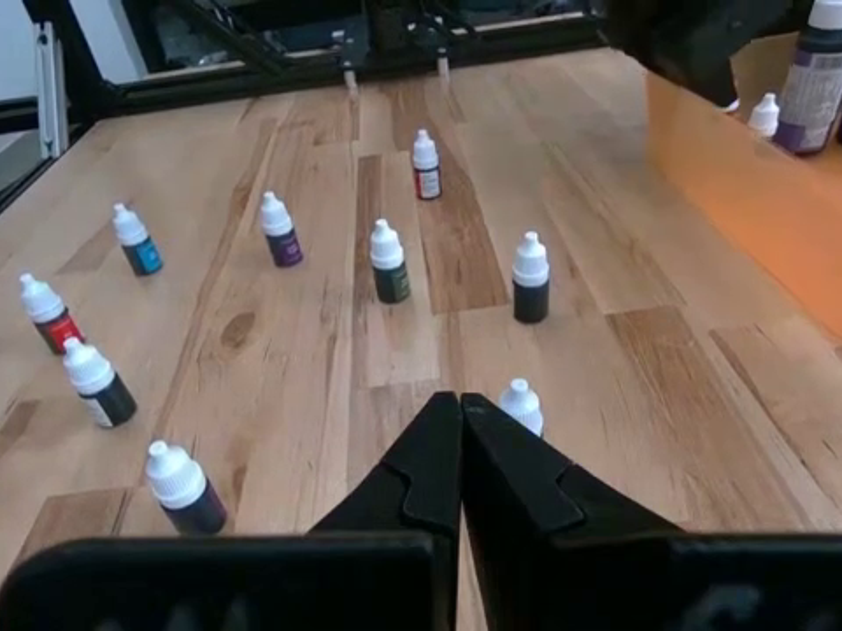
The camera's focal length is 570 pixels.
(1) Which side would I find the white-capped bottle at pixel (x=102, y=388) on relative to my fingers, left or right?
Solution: Left
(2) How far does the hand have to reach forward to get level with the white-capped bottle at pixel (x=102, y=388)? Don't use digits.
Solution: One hundred thirty-eight millimetres
